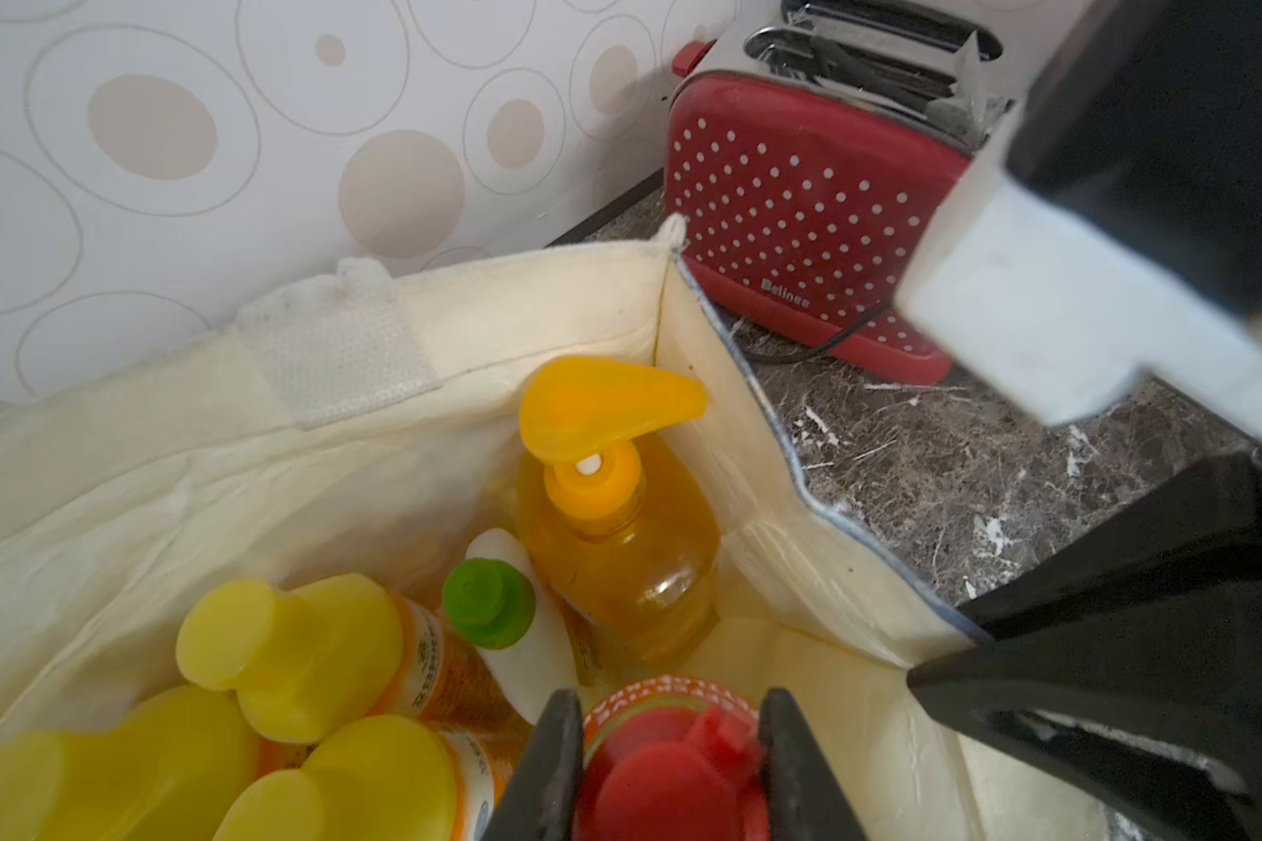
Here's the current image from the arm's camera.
1. What is the direct line distance between the yellow cap at pixel (345, 824) and the green cap at pixel (490, 596) in inches?
approximately 2.8 inches
2. Guess how far the yellow cap at pixel (345, 824) is from the lens. Answer in inches.
approximately 5.5 inches
3. Please work out how wide the green cap at pixel (490, 596) is. Answer in inches.
approximately 1.4 inches
4. What's the z-distance of the small orange plastic bottle at pixel (619, 528) from the camera in inches?
approximately 8.0 inches
